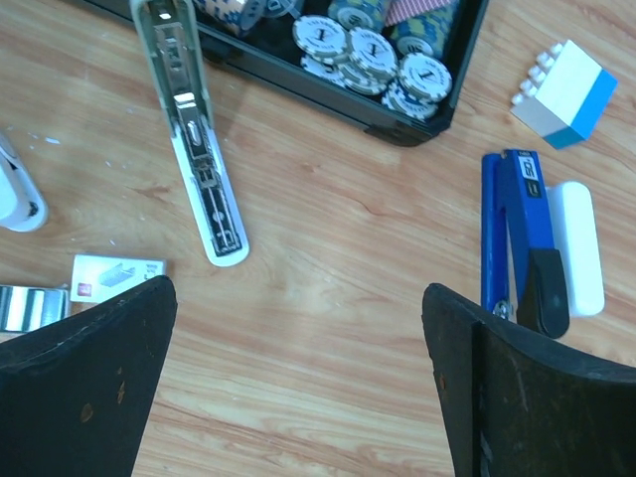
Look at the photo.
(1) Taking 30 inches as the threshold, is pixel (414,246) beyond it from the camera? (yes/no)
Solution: no
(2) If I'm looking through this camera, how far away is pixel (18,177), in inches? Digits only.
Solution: 10.1
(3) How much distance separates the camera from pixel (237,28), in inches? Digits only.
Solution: 10.7
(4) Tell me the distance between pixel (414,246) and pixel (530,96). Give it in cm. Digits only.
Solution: 15.4
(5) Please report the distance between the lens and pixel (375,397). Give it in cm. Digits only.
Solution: 32.2
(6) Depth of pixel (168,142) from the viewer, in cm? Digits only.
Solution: 30.1
